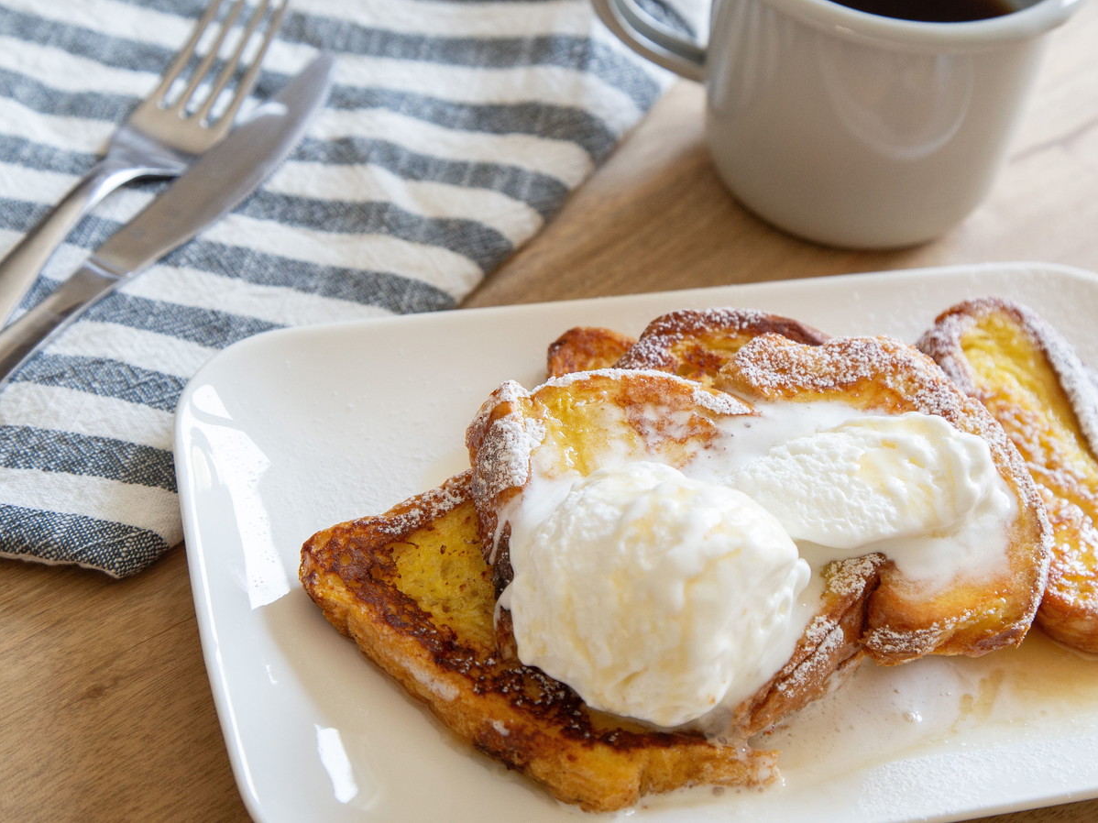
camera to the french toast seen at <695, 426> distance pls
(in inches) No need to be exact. 13 inches.
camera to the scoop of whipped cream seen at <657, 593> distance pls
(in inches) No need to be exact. 12 inches.
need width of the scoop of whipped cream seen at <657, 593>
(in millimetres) 55 millimetres.
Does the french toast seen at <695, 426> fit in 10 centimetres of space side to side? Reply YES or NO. YES.
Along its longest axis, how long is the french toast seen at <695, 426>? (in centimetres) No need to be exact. 12 centimetres.
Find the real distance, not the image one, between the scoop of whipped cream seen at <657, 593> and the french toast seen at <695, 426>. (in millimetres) 53 millimetres.
